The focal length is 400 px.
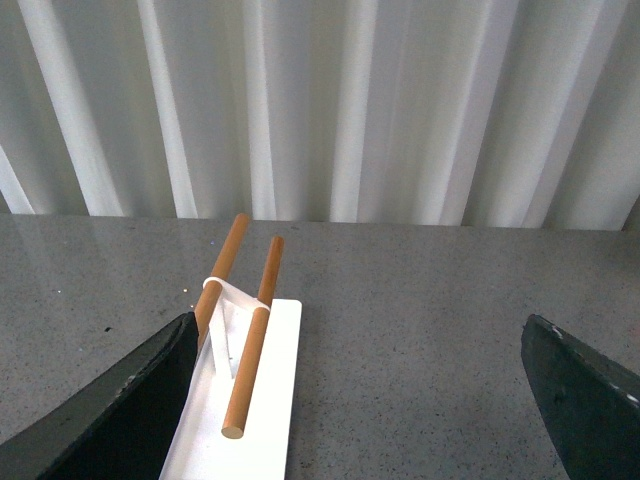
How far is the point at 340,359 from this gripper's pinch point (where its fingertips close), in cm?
36.3

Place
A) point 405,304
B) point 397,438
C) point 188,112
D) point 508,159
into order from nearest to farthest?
point 397,438 < point 405,304 < point 188,112 < point 508,159

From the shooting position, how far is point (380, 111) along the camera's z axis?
0.605 metres

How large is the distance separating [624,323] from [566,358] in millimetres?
566

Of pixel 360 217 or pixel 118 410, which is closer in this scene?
pixel 118 410

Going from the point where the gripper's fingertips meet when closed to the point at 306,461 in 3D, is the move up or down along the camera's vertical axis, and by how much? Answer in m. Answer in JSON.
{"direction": "down", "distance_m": 0.167}

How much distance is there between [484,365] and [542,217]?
40.4 centimetres

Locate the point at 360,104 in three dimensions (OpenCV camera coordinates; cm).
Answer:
(6.0, -20.9, 58.8)

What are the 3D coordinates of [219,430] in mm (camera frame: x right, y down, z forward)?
(-92, 169, 365)

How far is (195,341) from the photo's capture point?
0.335ft

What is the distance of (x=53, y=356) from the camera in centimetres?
43.7

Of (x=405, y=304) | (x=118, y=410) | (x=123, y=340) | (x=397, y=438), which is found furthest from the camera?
(x=405, y=304)

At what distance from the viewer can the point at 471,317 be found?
1.704ft

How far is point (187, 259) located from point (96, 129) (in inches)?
9.89

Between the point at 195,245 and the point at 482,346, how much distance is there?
444mm

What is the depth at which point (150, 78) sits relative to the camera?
1.965 ft

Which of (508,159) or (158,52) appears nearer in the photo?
(158,52)

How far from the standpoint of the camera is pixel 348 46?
21.82 inches

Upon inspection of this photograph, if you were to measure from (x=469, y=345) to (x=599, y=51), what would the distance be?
45.4cm

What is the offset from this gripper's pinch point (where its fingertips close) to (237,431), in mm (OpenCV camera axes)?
(-61, 97, 152)

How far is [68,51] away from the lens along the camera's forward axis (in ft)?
1.819

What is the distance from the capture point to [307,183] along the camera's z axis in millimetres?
696

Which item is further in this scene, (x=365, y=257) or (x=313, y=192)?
(x=313, y=192)

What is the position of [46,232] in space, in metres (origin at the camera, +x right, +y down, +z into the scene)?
(-0.456, -0.023, 0.661)

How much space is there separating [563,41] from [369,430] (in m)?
0.575

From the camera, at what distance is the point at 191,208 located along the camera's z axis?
70.1 cm

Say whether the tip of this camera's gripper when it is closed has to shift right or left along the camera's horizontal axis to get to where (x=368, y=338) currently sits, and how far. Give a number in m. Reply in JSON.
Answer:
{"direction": "right", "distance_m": 0.050}
